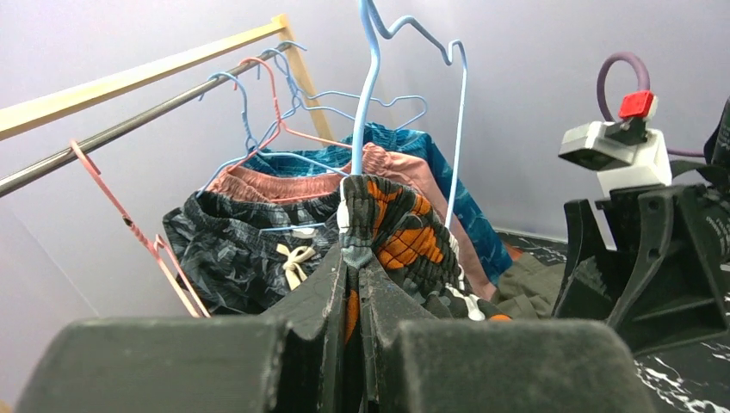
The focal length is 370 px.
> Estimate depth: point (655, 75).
That's 56.9cm.
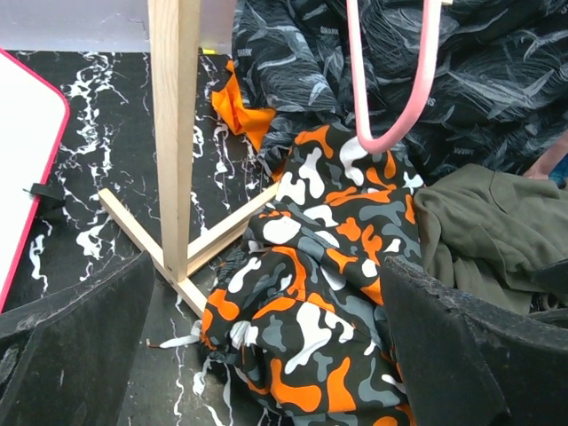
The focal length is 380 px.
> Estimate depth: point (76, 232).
That's 41.5cm.
